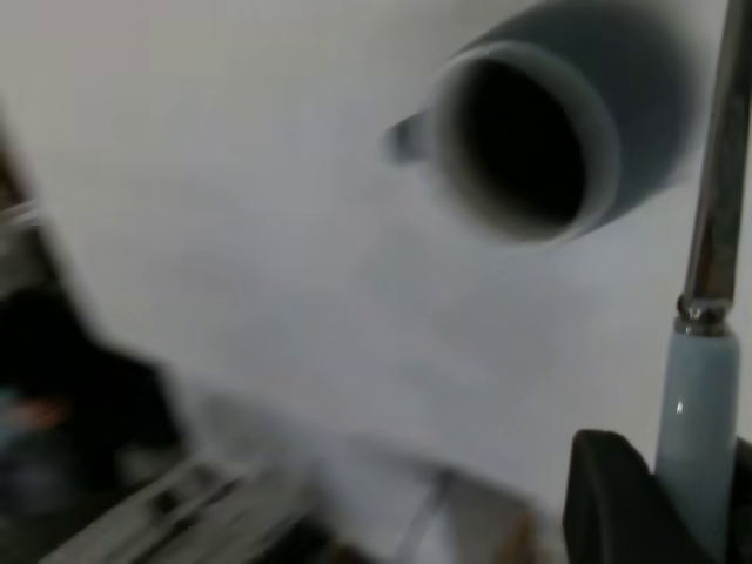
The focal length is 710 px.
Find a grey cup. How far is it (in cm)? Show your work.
Position in the image: (648, 84)
Opposite edges: (444, 195), (684, 38)
Size in the image = sqrt((684 - 444)^2 + (195 - 38)^2) = 287 px
Actual size: about 11.8 cm
Depth = focal length * actual size / size in the image = 710 * 11.8 / 287 = 29.2 cm
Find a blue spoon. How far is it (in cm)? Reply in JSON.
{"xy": [697, 413], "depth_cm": 10.5}
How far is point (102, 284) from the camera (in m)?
0.75
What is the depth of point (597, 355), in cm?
39.7
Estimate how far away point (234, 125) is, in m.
0.50
